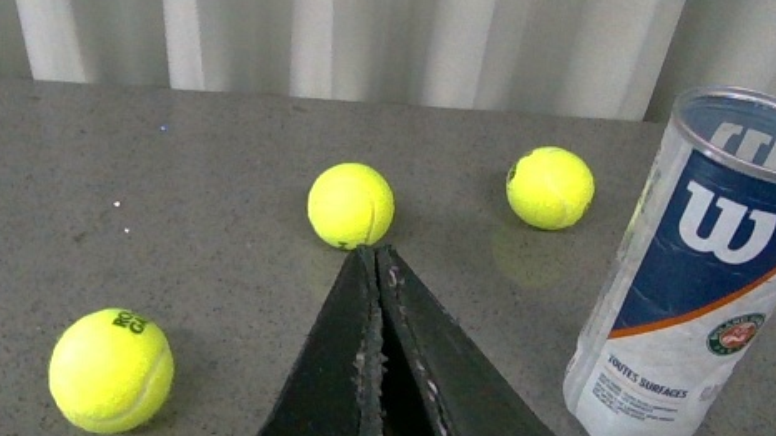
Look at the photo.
If a robot misplaced the ball at column 110, row 361 onto the can at column 736, row 203's location, which direction in the image fixes it, right or left?
a: left b: right
=> a: left
Which side of the image centre is crowded by the can at column 736, row 203, right or left?
a: right b: left
=> a: right
